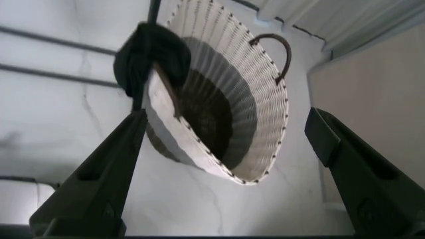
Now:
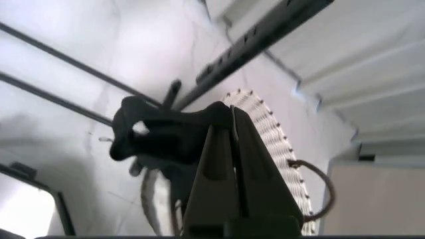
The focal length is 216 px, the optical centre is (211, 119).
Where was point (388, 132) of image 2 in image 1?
[349, 30]
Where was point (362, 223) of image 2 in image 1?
[345, 108]
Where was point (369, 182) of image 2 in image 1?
[342, 73]
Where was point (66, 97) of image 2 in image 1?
[52, 71]
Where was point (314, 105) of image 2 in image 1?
[278, 27]
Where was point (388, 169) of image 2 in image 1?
[354, 55]
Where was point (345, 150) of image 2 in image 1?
[319, 61]
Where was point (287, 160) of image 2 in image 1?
[249, 43]
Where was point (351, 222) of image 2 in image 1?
[337, 111]
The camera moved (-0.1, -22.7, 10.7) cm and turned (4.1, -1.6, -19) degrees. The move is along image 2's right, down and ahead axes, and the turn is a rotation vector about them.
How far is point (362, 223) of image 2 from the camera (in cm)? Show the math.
In image 1: (345, 108)
Lens distortion: small
With the camera's turn undone = (345, 108) rotated by (-4.1, 1.6, 19) degrees = (348, 169)
Parallax in y = 169 − 223 = -54 px
Pixels from centre = 169 − 119 = 50 px
Depth = (focal length × move down − pixels from centre × move ahead) / parallax = (216 × (-22.7) − 50 × 10.7) / (-54) = (-4903.2 − 535) / (-54) = -5438.2 / (-54) = 100.7 cm
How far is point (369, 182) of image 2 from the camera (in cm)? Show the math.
In image 1: (342, 73)
Lens distortion: small
With the camera's turn undone = (342, 73) rotated by (-4.1, 1.6, 19) degrees = (355, 134)
Parallax in y = 134 − 182 = -48 px
Pixels from centre = 134 − 119 = 15 px
Depth = (focal length × move down − pixels from centre × move ahead) / parallax = (216 × (-22.7) − 15 × 10.7) / (-48) = (-4903.2 − 160.5) / (-48) = -5063.7 / (-48) = 105.5 cm
